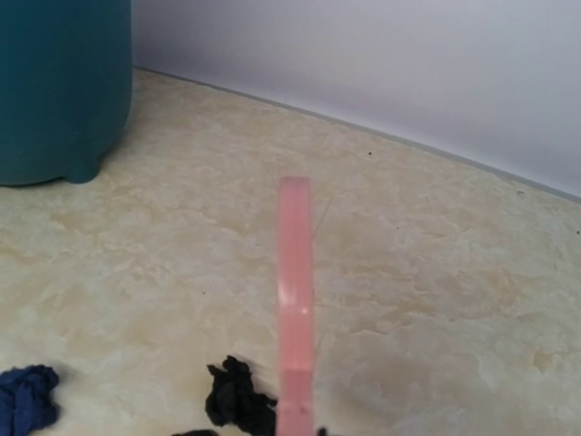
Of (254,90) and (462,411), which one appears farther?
(254,90)

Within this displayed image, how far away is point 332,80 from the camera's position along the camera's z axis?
1.779ft

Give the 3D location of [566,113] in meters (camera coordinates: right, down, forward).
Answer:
(0.308, -0.114, 0.455)

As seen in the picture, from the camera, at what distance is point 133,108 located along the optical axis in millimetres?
522

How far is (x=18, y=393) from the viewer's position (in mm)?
245

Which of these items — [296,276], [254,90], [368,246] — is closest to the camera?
[296,276]

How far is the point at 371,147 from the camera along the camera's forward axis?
507 millimetres

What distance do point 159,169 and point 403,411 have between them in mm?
309

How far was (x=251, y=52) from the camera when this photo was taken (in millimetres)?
557

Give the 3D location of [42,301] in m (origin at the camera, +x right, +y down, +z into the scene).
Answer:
(-0.180, 0.061, 0.316)

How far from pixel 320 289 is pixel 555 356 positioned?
194 millimetres

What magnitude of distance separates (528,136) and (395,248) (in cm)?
23.9

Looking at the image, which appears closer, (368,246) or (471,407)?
(471,407)

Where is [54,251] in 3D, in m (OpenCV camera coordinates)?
(-0.188, 0.027, 0.352)

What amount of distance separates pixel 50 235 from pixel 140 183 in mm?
98

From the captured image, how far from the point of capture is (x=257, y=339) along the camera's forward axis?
31.5 centimetres

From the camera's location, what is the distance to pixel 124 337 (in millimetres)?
304

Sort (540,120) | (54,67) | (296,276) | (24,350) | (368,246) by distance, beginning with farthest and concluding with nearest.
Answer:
(540,120) → (368,246) → (54,67) → (24,350) → (296,276)

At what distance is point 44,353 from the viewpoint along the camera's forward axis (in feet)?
0.935

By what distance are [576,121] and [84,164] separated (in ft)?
1.677

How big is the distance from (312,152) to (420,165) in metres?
0.119

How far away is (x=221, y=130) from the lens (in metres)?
0.503

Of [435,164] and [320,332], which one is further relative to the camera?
[435,164]
